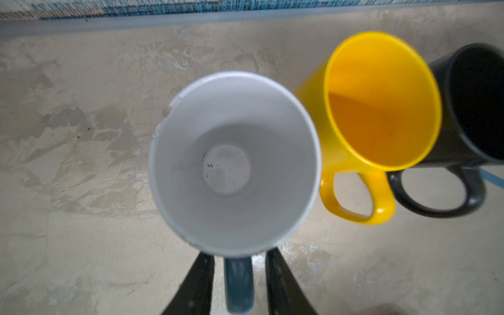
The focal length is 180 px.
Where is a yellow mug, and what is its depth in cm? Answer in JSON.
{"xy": [370, 97], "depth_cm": 14.2}
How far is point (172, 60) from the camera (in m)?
0.192
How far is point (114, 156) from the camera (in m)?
0.172
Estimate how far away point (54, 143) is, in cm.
16.6
